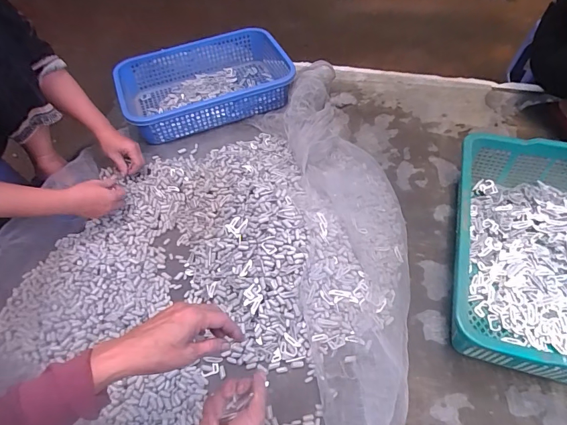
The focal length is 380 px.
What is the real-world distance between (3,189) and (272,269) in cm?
48.1

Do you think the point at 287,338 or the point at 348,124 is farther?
the point at 348,124

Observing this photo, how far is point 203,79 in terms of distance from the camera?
1.149 metres

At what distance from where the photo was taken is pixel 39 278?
0.746m

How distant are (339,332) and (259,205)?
0.277 metres

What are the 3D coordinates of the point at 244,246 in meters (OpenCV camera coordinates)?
(-0.072, 0.064, 0.713)

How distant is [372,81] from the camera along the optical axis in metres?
1.146

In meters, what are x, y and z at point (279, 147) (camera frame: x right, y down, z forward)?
(-0.009, -0.160, 0.938)

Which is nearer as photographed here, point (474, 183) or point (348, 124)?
point (474, 183)

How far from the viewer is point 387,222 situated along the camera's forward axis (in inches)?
31.60

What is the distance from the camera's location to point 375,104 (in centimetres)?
108.2

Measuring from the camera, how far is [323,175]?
0.802 m

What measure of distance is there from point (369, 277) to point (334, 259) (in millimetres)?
74

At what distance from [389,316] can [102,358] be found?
49.0 cm

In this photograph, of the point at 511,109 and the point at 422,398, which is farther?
the point at 511,109

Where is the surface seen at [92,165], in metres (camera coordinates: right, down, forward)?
(-0.442, -0.108, 0.883)

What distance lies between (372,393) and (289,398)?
0.484ft

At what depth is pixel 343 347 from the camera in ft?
2.161

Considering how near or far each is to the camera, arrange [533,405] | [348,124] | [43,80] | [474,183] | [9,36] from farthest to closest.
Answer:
[348,124] > [474,183] > [43,80] > [9,36] > [533,405]

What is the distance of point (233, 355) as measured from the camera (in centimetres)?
65.5

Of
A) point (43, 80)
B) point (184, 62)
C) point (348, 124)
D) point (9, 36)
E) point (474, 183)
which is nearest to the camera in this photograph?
point (9, 36)

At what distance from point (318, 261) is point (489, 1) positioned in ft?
5.885

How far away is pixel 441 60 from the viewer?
1511mm
